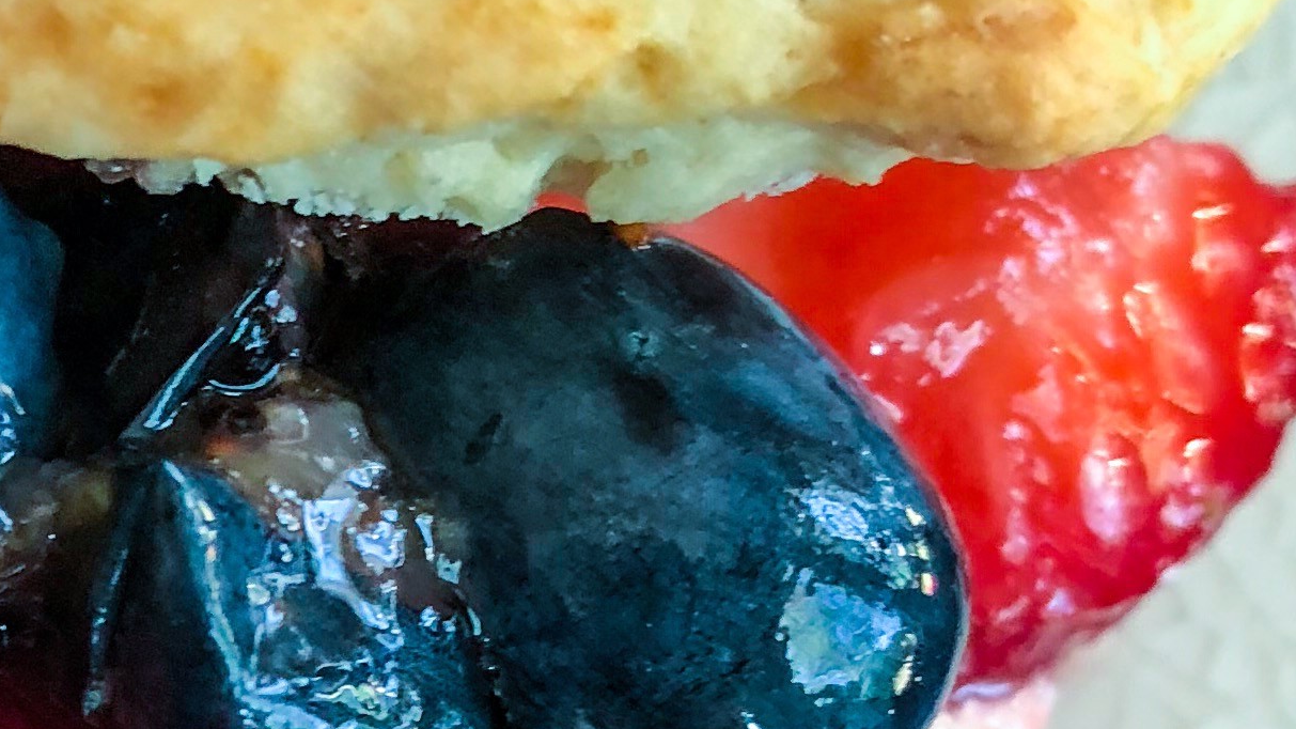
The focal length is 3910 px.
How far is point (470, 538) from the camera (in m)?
0.102
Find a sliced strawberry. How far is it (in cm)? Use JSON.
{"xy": [1066, 358], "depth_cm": 11.9}
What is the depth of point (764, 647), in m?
0.101
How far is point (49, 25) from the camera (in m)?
0.094
